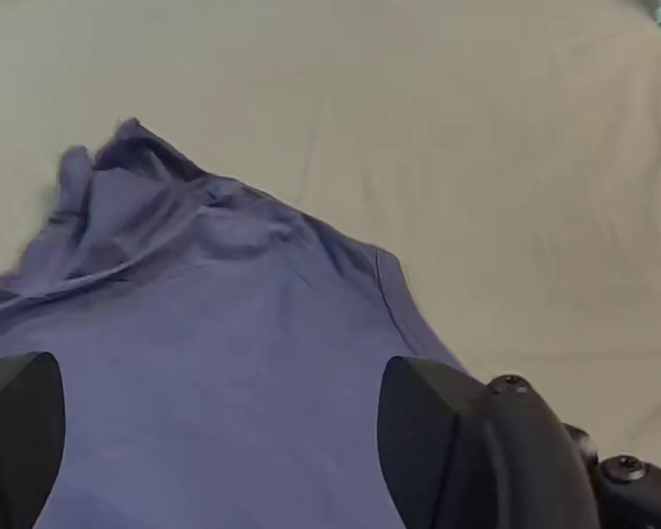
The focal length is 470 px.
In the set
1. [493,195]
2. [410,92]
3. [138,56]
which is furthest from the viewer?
[138,56]

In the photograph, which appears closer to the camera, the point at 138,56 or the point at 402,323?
the point at 402,323

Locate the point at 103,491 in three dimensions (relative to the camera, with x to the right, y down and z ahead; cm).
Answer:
(-13.4, 15.5, 26.5)

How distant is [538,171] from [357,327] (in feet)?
0.756

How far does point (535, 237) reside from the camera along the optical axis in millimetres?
378

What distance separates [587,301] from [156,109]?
1.541 feet

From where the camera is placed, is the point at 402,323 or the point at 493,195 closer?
the point at 402,323

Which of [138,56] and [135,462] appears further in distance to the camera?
[138,56]

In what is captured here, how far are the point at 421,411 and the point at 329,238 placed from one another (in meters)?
0.278

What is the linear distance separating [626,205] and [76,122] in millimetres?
592

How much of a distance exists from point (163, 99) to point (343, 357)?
0.366m

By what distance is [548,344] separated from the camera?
0.327m

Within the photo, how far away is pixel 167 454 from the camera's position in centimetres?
28.3

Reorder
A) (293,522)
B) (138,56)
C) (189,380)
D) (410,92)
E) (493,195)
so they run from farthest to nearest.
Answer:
1. (138,56)
2. (410,92)
3. (493,195)
4. (189,380)
5. (293,522)

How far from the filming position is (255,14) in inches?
24.07

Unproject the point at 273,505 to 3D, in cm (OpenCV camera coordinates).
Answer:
(-2.7, 14.8, 26.9)

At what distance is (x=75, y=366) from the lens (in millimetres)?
311

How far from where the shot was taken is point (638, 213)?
38.6 cm

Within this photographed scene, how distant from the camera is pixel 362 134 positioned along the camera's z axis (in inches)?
17.83

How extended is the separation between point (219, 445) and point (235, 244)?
157 millimetres

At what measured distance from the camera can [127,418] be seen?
0.295 meters

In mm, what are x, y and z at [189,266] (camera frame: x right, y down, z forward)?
(-109, 4, 360)

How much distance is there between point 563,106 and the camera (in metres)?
0.468
